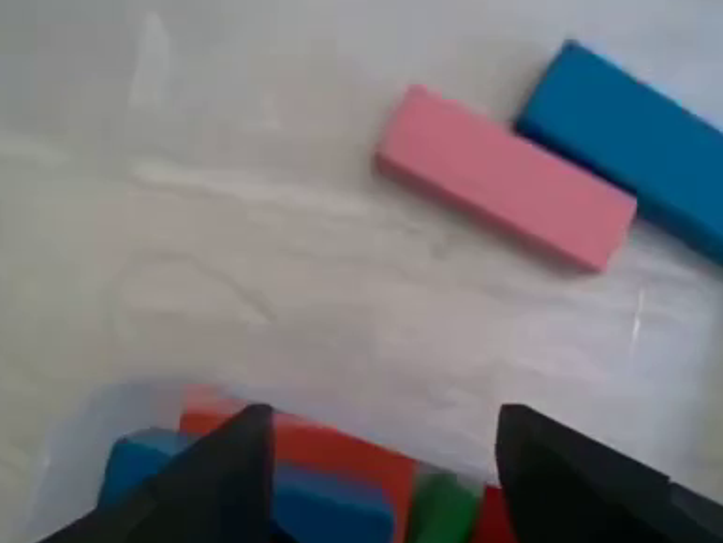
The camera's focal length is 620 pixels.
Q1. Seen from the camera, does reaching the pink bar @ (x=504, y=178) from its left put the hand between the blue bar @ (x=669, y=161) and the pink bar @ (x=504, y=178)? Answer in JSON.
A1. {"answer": "no"}

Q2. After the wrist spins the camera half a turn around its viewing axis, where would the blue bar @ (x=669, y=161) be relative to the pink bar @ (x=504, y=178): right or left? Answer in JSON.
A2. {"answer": "left"}

